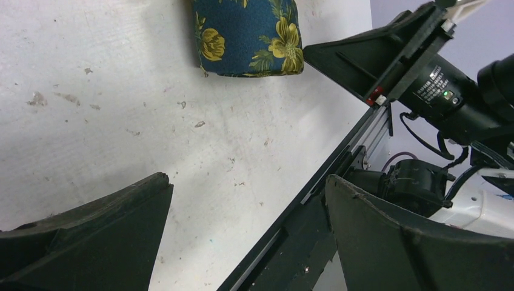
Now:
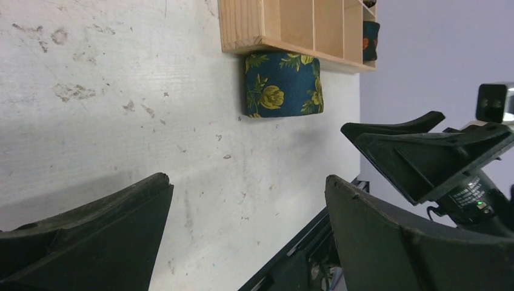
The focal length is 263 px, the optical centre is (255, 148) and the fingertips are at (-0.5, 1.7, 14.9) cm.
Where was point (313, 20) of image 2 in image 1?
out of view
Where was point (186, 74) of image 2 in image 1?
[111, 36]
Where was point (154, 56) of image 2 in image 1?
[50, 23]
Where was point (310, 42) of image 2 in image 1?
out of view
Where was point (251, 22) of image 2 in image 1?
out of view
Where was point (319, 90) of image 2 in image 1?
[292, 22]
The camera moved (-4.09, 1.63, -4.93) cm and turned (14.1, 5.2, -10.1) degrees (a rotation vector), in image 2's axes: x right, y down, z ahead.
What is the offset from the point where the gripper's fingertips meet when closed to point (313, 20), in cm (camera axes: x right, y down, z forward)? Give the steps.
Match in image 1: out of view, so can't triangulate
Depth by eye ≈ 31.2 cm
Right of the camera = (x − centre x) × depth ÷ focal length = (313 − 255) × 31.2 ÷ 263 = 6.9 cm
Down from the camera = (y − centre y) × depth ÷ focal length = (20 − 148) × 31.2 ÷ 263 = -15.2 cm
Offset = (right, down, depth) − fingertips = (6.9, -15.2, 31.2) − (-0.5, 1.7, 14.9) = (7.4, -16.9, 16.3) cm
If I closed now, would that point be between the fingertips? no
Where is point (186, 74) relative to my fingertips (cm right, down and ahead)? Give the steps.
Match in image 1: (111, 36)
Lens distortion: small
Without the rotation = (111, 36) rotated by (-14.1, -5.2, 10.1) degrees = (108, 79)
Disparity in x = 108 − 186 = -78 px
Pixels from centre = 108 − 255 = -147 px
Depth = (focal length × move right − pixels from centre × move ahead) ÷ disparity = (263 × (-4.09) − (-147) × (-4.93)) ÷ (-78) = (-1075.67 − 724.71) ÷ (-78) = -1800.38 ÷ (-78) = 23.1 cm
Right of the camera = (x − centre x) × depth ÷ focal length = (186 − 255) × 23.1 ÷ 263 = -6.1 cm
Down from the camera = (y − centre y) × depth ÷ focal length = (74 − 148) × 23.1 ÷ 263 = -6.5 cm
Offset = (right, down, depth) − fingertips = (-6.1, -6.5, 23.1) − (-0.5, 1.7, 14.9) = (-5.6, -8.2, 8.2) cm
If I closed now, would that point be between the fingertips? no
